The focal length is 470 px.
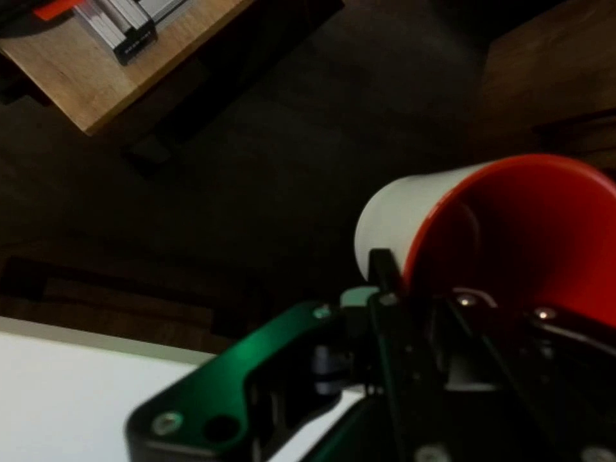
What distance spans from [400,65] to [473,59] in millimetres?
220

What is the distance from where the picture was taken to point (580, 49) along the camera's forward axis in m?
0.947

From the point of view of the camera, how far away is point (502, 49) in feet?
4.027

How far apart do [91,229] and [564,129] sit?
41.30 inches

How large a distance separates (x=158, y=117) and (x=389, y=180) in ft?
2.022

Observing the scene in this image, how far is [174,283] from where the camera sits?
1.163 metres

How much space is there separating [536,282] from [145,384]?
26.1 centimetres

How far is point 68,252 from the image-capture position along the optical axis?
110.3 centimetres

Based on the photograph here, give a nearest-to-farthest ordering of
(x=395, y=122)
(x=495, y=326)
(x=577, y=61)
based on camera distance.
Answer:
(x=495, y=326) < (x=577, y=61) < (x=395, y=122)

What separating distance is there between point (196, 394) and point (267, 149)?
1144mm

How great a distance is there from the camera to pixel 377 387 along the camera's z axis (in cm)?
9.4

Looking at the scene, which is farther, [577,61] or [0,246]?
[0,246]

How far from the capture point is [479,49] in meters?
1.321

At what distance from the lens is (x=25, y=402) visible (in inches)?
12.30

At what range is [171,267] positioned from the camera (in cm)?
116.1

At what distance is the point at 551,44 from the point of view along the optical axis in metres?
1.039

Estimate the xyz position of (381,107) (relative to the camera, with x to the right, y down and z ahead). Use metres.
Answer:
(0.198, -0.334, 1.270)

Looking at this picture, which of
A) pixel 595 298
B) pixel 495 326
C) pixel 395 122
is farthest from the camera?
pixel 395 122

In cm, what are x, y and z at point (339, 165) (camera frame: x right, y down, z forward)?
(8.5, -17.5, 125.2)

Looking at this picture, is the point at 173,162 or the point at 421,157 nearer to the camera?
the point at 173,162

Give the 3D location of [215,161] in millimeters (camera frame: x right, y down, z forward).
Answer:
(-230, -174, 1178)

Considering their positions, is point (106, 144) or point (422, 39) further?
point (422, 39)

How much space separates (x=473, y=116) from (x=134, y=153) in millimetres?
906
